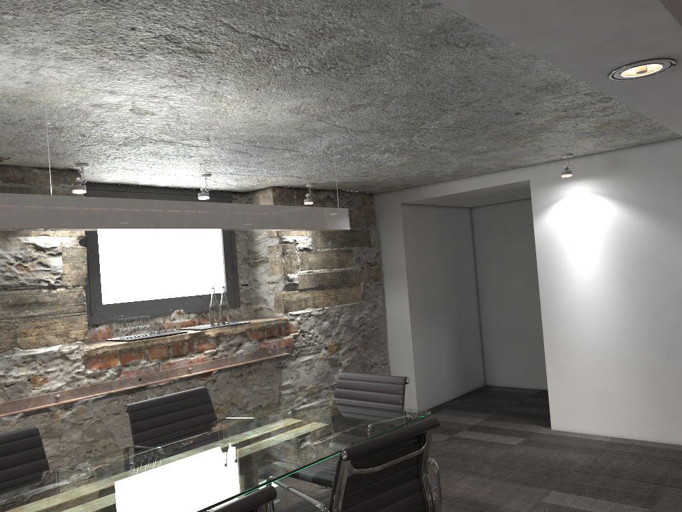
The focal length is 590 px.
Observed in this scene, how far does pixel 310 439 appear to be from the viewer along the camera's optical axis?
2508 mm

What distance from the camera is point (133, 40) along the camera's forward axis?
5.81 ft

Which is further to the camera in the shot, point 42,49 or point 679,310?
point 679,310

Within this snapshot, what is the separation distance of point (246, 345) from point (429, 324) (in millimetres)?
2144

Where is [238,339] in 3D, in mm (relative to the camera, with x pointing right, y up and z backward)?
(-768, -619, -4411)

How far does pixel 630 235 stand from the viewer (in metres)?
4.34

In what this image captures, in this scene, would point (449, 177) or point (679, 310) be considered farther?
point (449, 177)

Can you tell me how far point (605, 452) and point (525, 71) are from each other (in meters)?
2.98

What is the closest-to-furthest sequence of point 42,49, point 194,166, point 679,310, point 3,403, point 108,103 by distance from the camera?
point 42,49
point 108,103
point 3,403
point 194,166
point 679,310

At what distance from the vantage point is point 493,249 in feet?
21.5

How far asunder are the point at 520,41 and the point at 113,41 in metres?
1.19

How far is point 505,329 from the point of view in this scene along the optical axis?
6476mm

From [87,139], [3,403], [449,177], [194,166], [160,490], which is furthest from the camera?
[449,177]

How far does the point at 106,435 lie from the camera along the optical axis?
3.61 m

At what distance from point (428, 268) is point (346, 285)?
1.00m

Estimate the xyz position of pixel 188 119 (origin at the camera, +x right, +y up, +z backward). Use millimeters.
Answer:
(-690, 618, -2666)

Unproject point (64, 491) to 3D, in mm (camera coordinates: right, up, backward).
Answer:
(-979, -835, -2095)

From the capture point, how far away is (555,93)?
8.95 ft

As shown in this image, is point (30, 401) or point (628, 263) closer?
point (30, 401)

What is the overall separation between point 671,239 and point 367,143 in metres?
2.34

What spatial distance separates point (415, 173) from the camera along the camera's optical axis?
4.78 meters

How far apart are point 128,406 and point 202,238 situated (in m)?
2.02

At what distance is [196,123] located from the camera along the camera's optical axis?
2.76m
